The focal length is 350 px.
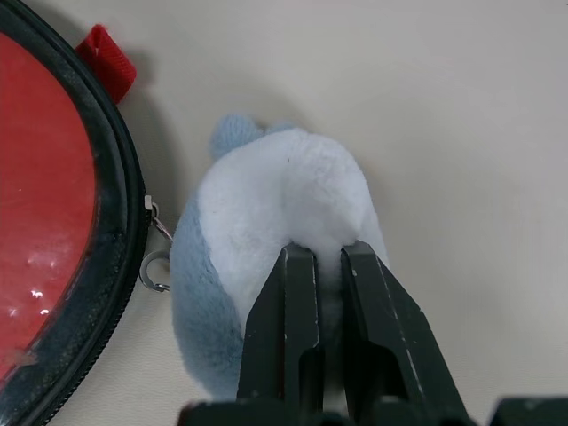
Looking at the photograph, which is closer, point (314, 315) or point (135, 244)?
point (314, 315)

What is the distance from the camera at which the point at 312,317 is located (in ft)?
0.215

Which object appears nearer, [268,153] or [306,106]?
[268,153]

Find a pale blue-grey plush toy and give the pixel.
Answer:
[240,222]

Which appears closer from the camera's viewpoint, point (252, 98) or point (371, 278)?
point (371, 278)

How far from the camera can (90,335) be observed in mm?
115

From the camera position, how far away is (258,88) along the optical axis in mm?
157

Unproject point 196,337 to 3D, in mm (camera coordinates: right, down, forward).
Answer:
(-22, 34, 95)

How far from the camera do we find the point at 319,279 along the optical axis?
8.7cm

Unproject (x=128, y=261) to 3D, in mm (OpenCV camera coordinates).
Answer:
(-52, 17, 122)

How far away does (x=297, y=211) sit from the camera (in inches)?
3.61

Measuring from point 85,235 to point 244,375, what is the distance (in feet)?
0.294

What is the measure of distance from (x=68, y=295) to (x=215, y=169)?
0.066 m

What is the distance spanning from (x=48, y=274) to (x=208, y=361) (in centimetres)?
6.5

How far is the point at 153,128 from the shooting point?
0.473 ft

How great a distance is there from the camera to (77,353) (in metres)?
0.113

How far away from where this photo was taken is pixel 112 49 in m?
0.135

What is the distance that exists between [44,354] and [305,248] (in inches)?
3.63
